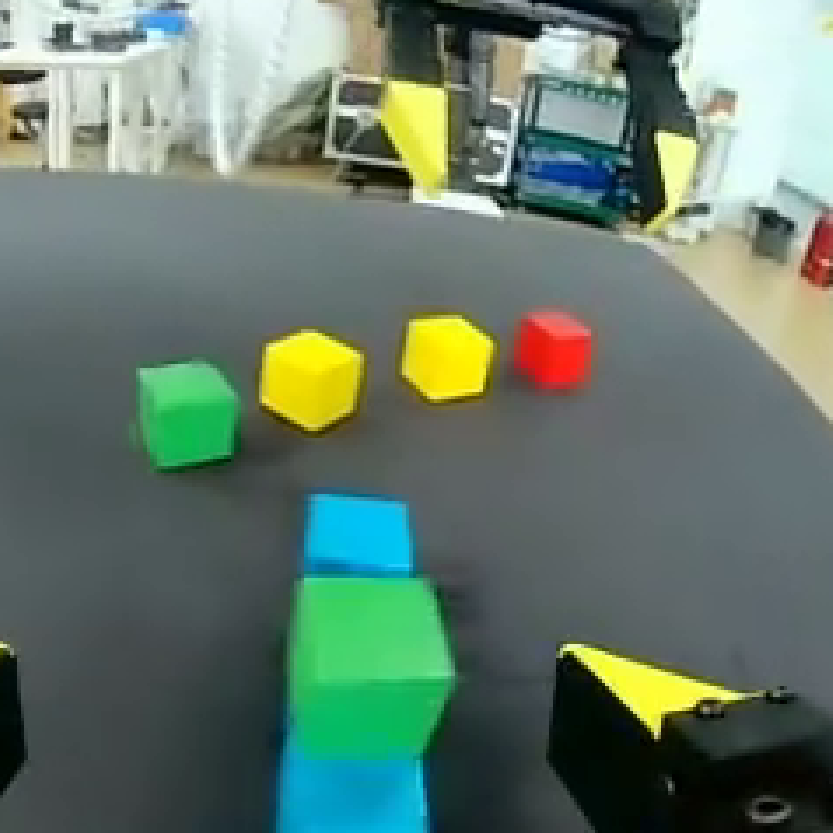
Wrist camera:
If this photo were flipped left-to-right, on which side would the red cube at <551, 344> appear, right or left?

Left.

Which sits closer to the frame's left border: the yellow cube at <309, 372> or the red cube at <551, 344>?

The yellow cube.

